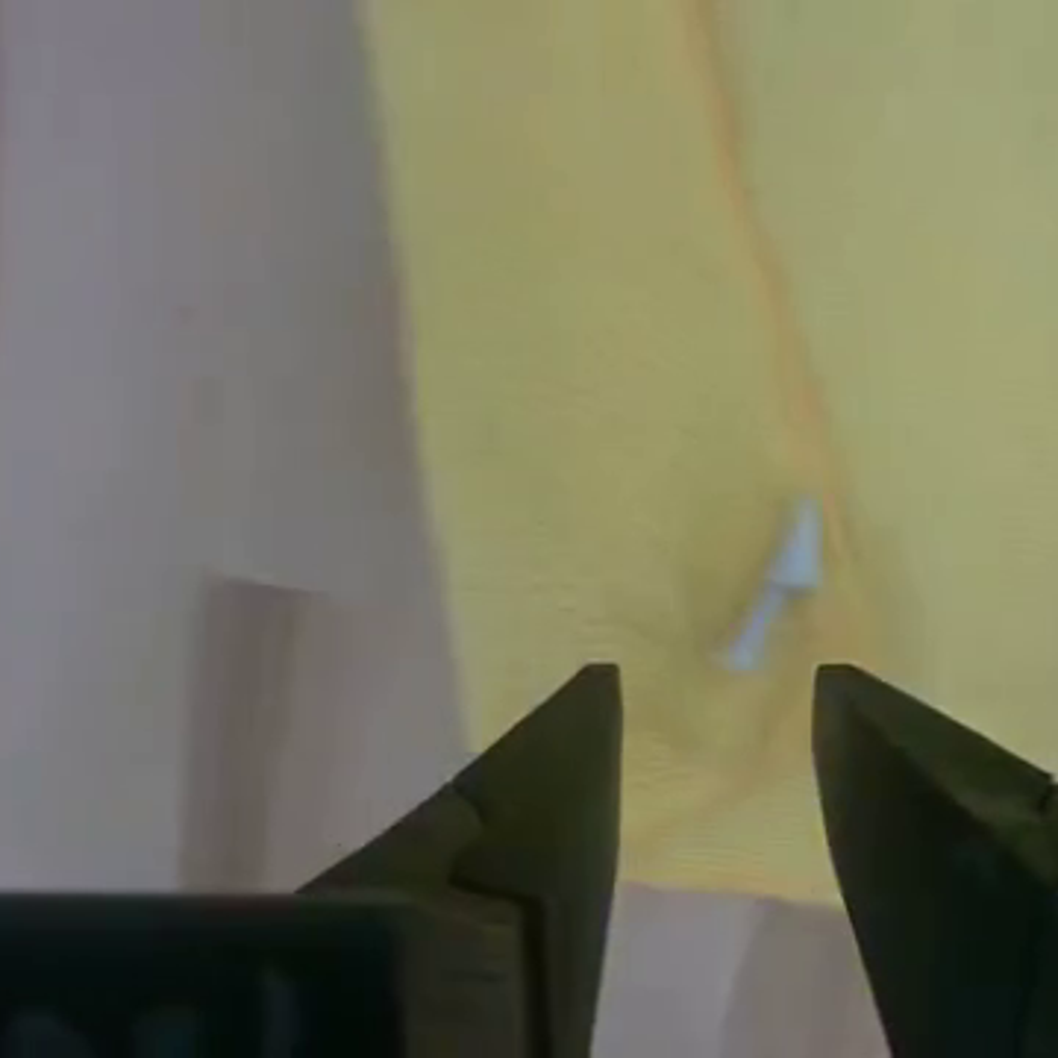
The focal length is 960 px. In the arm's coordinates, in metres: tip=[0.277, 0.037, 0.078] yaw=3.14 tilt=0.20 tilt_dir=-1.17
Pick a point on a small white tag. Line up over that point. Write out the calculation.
Small white tag: at (774, 606)
Spot straight below the gripper: (712, 549)
Offset right in the image ≈ 0.013 m
Offset up in the image ≈ -0.012 m
Image right, in the arm's axes = (cos(yaw), sin(yaw)) = (cos(3.14), sin(3.14)) = (-1.000, 0.002)
Image up, in the arm's axes = (-sin(yaw), cos(yaw)) = (-0.002, -1.000)
Move = offset right × image right + offset up × image up = 0.013 × (-1.000, 0.002) + (-0.012) × (-0.002, -1.000) = (-0.013, 0.012) m
New position = tip + move = (0.277, 0.037) + (-0.013, 0.012) = (0.264, 0.049) m
Distance to move = √((-0.013)² + 0.012²) = 0.018 m
Lined up already (within 0.02 m)? 0.018 < 0.02, so yes
